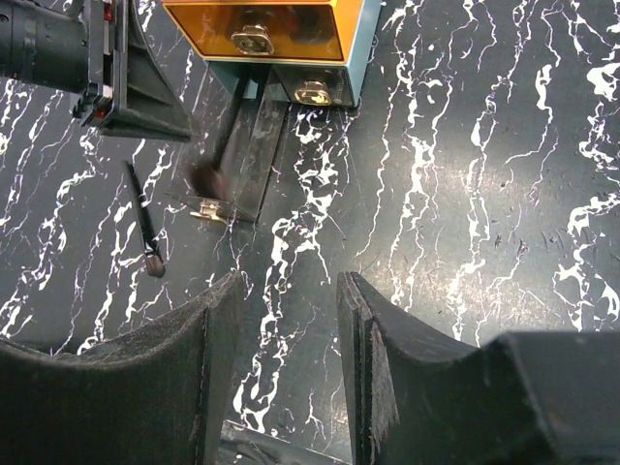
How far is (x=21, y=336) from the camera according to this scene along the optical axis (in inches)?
18.31

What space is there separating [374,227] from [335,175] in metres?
0.073

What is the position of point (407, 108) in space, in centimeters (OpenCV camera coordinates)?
(10.6, -14.1, 41.8)

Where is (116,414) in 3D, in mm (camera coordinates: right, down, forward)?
(-28, 25, 54)

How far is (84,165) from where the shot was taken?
1.681 ft

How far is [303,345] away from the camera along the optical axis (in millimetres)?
378

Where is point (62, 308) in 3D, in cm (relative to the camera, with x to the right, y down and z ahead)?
(-30.3, 8.8, 46.1)

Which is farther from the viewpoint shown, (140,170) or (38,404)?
(140,170)

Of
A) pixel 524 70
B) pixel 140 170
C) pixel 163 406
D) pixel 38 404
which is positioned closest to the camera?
pixel 38 404

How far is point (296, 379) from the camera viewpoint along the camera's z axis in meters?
0.372

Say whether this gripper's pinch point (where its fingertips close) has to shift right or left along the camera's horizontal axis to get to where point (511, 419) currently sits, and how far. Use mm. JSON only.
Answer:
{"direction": "right", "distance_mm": 28}

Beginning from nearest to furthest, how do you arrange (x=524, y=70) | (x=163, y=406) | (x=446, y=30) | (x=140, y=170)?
1. (x=163, y=406)
2. (x=524, y=70)
3. (x=446, y=30)
4. (x=140, y=170)

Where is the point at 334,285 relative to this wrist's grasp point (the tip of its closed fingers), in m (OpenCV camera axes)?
(0.032, 0.033, 0.237)

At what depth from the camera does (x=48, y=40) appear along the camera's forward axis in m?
0.276

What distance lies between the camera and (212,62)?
0.415 meters

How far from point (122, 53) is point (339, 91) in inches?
8.20

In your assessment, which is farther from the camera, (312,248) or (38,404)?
(312,248)

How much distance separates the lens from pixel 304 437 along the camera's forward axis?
0.356 m

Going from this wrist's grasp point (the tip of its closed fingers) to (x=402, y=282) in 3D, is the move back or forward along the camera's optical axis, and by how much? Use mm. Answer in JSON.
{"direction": "forward", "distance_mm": 221}

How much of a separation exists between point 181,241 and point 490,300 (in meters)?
0.334

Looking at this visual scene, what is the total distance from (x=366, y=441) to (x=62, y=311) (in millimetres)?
482

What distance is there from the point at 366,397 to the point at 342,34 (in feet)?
1.056

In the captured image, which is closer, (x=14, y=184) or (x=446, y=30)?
(x=446, y=30)

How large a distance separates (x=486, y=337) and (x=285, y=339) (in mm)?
189

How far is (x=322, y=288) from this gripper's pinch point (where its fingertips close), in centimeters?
24.3

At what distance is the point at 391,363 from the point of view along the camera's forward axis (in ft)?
0.234

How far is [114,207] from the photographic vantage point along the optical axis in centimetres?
48.1
